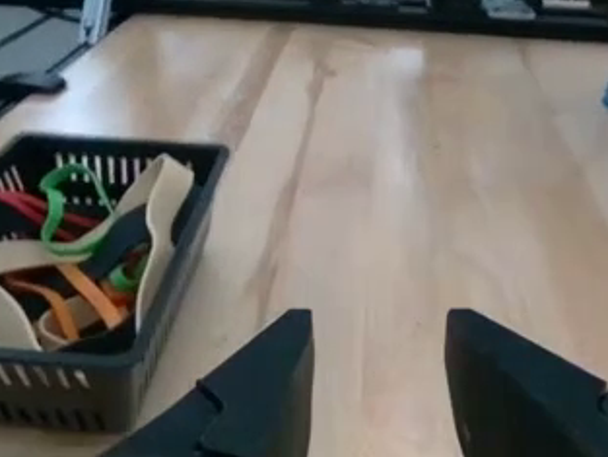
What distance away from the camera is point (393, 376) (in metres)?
0.270

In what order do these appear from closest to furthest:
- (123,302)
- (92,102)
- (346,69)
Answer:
1. (123,302)
2. (92,102)
3. (346,69)

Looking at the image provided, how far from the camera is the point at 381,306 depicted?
0.309 metres

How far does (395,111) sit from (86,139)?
0.264 metres

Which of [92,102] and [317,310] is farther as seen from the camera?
[92,102]

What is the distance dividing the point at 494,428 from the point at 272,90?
0.483 metres

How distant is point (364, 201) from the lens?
39.0cm

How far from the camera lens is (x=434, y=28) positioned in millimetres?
687

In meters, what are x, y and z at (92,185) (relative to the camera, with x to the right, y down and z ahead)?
(-0.110, -0.022, 0.328)

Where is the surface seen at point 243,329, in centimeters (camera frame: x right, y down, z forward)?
(-2.8, 4.7, 29.2)

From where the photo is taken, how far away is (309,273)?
0.329m

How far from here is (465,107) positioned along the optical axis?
51.8 cm

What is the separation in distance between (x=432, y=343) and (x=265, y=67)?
37.4 centimetres

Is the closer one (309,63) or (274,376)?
(274,376)

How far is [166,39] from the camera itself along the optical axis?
0.647 m

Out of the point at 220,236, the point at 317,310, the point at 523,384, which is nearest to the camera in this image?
the point at 523,384

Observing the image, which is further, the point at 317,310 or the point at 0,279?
the point at 317,310

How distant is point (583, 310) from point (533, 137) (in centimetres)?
20.1

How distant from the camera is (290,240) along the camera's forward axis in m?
0.354

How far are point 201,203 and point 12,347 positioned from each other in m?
0.097

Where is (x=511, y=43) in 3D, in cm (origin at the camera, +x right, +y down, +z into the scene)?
(22.3, -19.8, 67.0)

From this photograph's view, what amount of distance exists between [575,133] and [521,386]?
0.456 metres

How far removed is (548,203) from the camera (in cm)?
39.2
